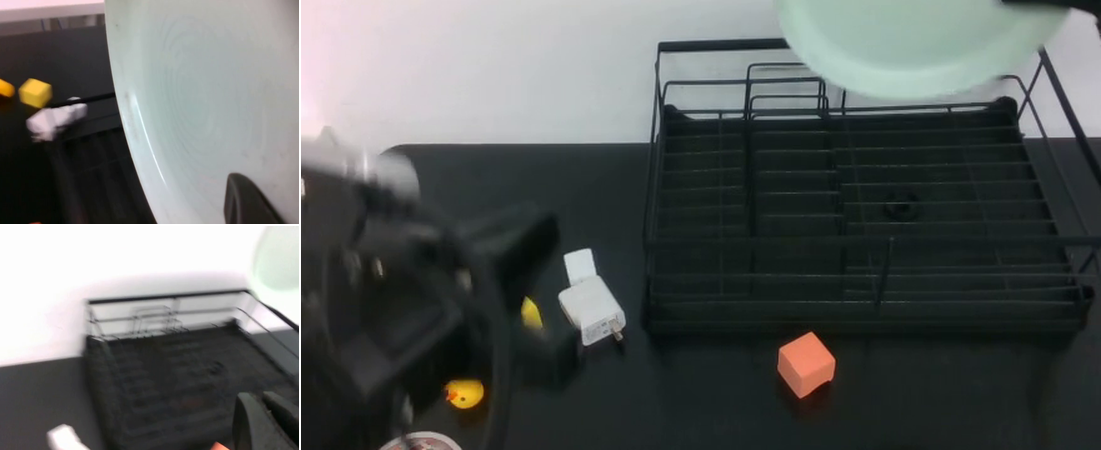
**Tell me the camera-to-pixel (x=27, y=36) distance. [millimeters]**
659

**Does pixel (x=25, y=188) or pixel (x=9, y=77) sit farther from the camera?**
pixel (x=9, y=77)

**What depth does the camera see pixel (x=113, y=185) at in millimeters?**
468

